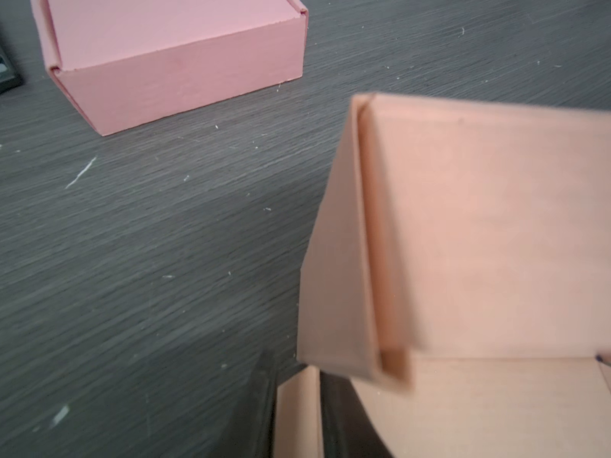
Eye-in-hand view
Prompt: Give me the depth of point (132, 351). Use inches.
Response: About 4.5 in

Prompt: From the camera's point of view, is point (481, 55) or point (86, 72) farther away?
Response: Point (481, 55)

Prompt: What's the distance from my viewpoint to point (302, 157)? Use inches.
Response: About 6.6 in

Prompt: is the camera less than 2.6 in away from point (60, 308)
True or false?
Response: False

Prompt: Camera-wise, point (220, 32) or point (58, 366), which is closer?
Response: Point (58, 366)

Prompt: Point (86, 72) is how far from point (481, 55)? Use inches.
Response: About 12.0 in

